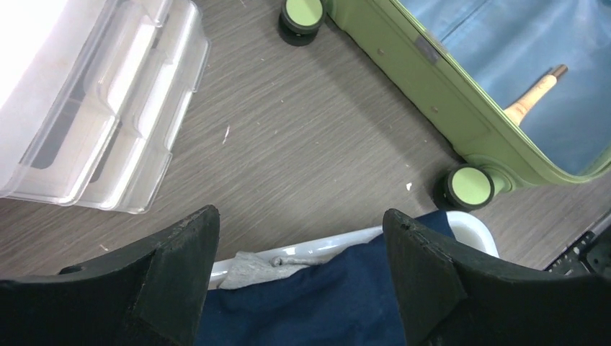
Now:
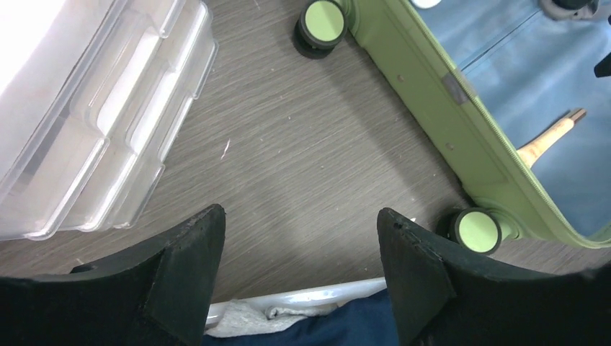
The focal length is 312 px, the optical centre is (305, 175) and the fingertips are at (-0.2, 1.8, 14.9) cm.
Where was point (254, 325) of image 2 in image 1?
[261, 271]
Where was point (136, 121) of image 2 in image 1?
[141, 107]
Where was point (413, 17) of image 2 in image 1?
out of view
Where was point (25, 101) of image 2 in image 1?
[48, 70]
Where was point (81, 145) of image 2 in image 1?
[95, 120]
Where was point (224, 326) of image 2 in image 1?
[234, 275]
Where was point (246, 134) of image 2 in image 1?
[243, 119]
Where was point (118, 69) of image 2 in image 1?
[121, 52]
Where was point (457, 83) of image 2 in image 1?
[428, 43]
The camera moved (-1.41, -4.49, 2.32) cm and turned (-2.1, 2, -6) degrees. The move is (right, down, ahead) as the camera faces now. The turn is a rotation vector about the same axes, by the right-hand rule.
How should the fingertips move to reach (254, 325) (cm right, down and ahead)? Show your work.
Same point in image 1: (261, 271)
Lens distortion: small
Without the rotation = (261, 271) rotated by (2.1, -2, 6) degrees = (241, 254)
Disparity in y = 254 - 325 = -71 px
Pixels from centre = 254 - 175 = 79 px
Depth = (focal length * move down - pixels from centre * move ahead) / disparity = (312 * (-4.49) - 79 * 2.32) / (-71) = (-1400.88 - 183.28) / (-71) = -1584.16 / (-71) = 22.3 cm
Right of the camera = (x - centre x) * depth / focal length = (254 - 305) * 22.3 / 312 = -3.6 cm
Down from the camera = (y - centre y) * depth / focal length = (325 - 175) * 22.3 / 312 = 10.7 cm
Offset = (right, down, depth) - fingertips = (-3.6, 10.7, 22.3) - (-0.2, 1.8, 14.9) = (-3.4, 8.9, 7.4) cm
If I closed now, would that point be between the fingertips? no
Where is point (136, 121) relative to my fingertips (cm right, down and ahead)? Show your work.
Same point in image 1: (141, 107)
Lens distortion: small
Without the rotation = (141, 107) rotated by (2.1, -2, 6) degrees = (134, 76)
Disparity in y = 76 - 121 = -45 px
Pixels from centre = 76 - 175 = -99 px
Depth = (focal length * move down - pixels from centre * move ahead) / disparity = (312 * (-4.49) - (-99) * 2.32) / (-45) = (-1400.88 - (-229.68)) / (-45) = -1171.2 / (-45) = 26.0 cm
Right of the camera = (x - centre x) * depth / focal length = (136 - 305) * 26.0 / 312 = -14.1 cm
Down from the camera = (y - centre y) * depth / focal length = (121 - 175) * 26.0 / 312 = -4.5 cm
Offset = (right, down, depth) - fingertips = (-14.1, -4.5, 26.0) - (-0.2, 1.8, 14.9) = (-13.9, -6.3, 11.1) cm
If I closed now, would that point be between the fingertips? no
